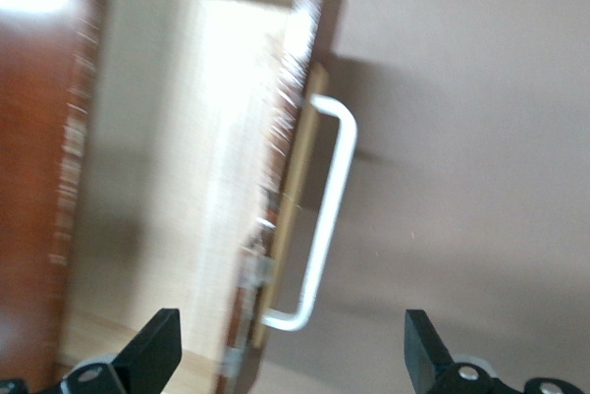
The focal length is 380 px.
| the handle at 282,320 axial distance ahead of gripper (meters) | 0.106 |
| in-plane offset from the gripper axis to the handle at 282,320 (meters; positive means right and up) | (-0.015, -0.051) |
